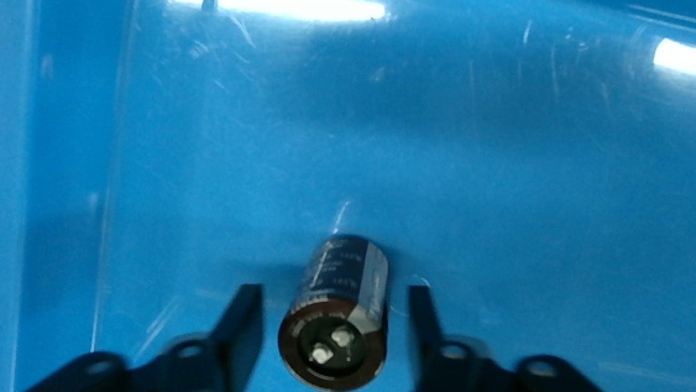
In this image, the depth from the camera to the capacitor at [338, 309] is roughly 13.1 centimetres.
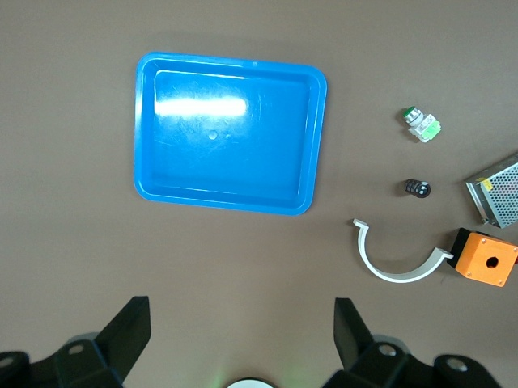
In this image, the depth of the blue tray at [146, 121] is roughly 57.2 centimetres.
